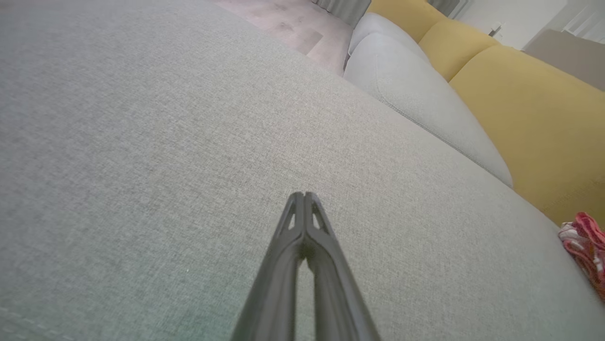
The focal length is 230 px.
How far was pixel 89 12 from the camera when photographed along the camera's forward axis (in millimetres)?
215

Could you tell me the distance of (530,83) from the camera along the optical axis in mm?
866

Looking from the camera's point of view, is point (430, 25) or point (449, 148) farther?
point (430, 25)

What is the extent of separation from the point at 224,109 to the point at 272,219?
10.8 centimetres

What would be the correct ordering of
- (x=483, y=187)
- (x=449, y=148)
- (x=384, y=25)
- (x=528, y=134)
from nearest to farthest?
(x=483, y=187) < (x=449, y=148) < (x=528, y=134) < (x=384, y=25)

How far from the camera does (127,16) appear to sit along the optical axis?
235 mm

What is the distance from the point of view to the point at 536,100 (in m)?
0.802

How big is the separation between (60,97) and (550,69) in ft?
4.584

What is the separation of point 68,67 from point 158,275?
0.172 meters

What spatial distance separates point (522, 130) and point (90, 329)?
1155 mm

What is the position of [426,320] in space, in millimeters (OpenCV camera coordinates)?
(93, 104, 168)

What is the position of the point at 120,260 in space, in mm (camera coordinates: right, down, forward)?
(-93, 41, 115)

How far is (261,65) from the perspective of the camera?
279mm

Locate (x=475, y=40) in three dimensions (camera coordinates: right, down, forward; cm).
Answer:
(109.6, -88.2, 139.9)

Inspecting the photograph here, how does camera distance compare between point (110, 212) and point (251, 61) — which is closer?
point (110, 212)

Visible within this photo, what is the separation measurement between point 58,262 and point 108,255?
21 mm

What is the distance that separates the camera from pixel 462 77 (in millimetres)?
1316

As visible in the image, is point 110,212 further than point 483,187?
No

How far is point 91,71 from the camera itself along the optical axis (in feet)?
0.548

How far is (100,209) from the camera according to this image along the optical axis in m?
0.122

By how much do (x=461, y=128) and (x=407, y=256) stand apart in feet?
2.107

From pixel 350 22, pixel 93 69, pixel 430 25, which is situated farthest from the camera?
pixel 350 22

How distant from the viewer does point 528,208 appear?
0.424 m
